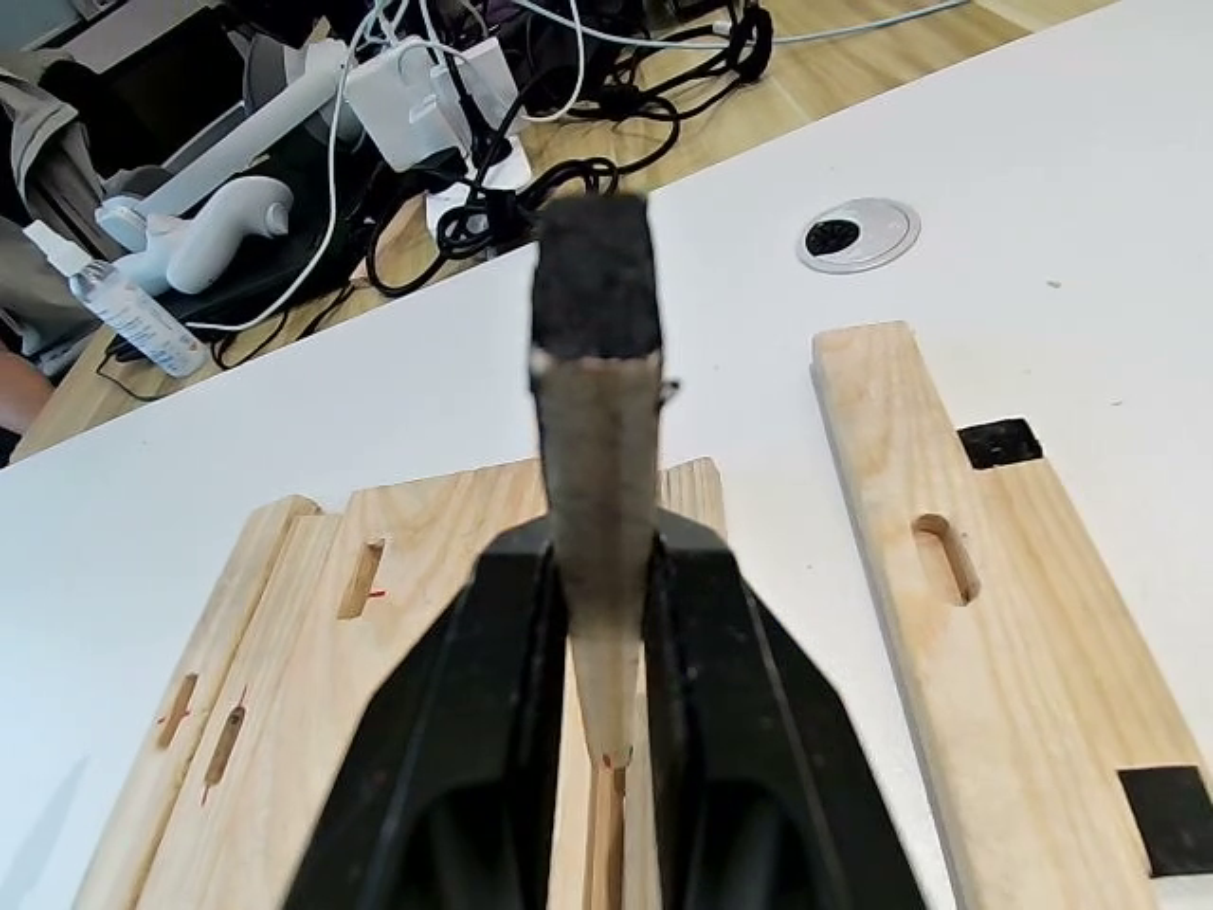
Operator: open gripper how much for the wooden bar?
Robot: 1.3 centimeters
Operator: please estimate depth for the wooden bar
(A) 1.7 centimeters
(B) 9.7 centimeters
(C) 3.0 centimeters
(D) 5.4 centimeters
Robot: D
